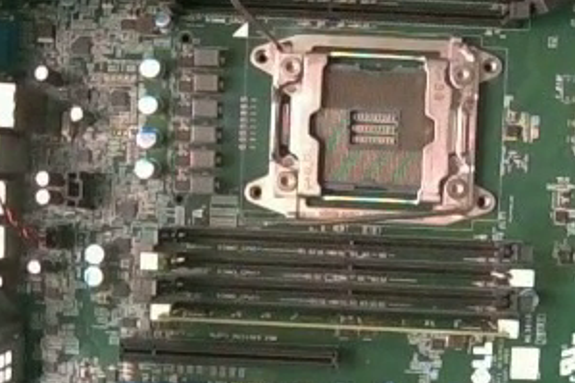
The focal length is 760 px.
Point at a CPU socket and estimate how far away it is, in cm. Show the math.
Position in the image: (370, 110)
Edge pixels: (272, 127), (475, 133)
Apparent size = sqrt((475 - 272)^2 + (133 - 127)^2) = 203 px
True size ≈ 8.4 cm
Distance = focal length * true size / apparent size = 760 * 8.4 / 203 = 31.4 cm
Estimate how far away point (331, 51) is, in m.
0.313
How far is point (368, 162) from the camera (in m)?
0.314
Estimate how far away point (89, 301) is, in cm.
32.0
